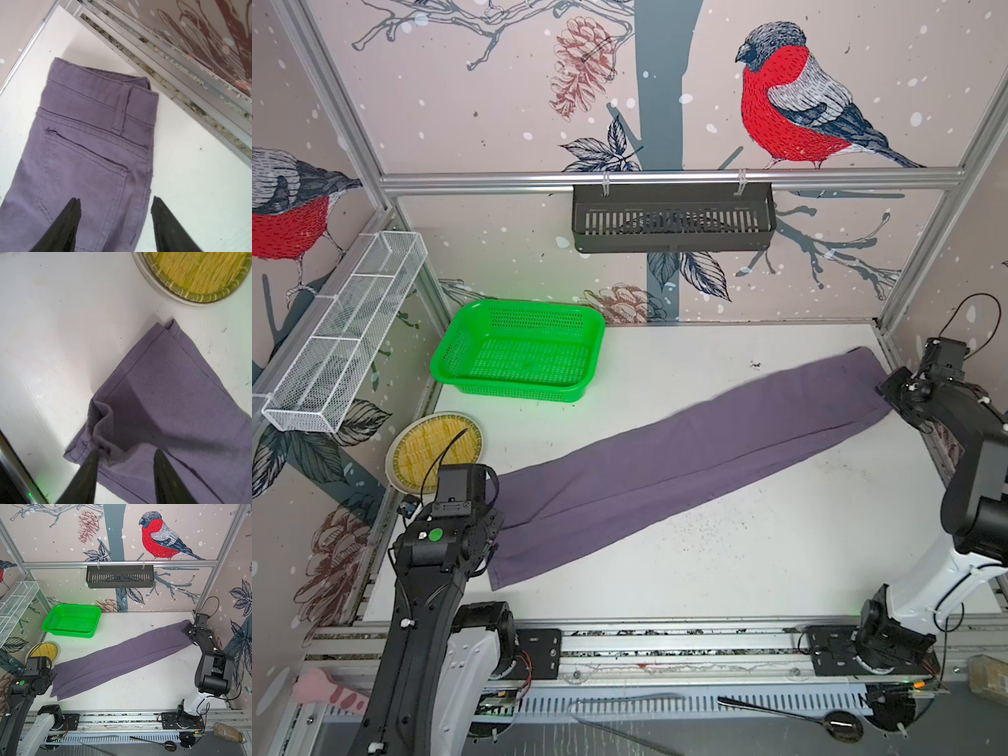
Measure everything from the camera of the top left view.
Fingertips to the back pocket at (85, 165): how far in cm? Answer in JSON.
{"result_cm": 9.5}
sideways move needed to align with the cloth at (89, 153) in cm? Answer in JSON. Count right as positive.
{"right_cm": -3.4}
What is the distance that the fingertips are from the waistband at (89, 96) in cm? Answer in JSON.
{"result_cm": 12.4}
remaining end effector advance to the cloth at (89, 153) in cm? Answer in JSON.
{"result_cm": 8.3}
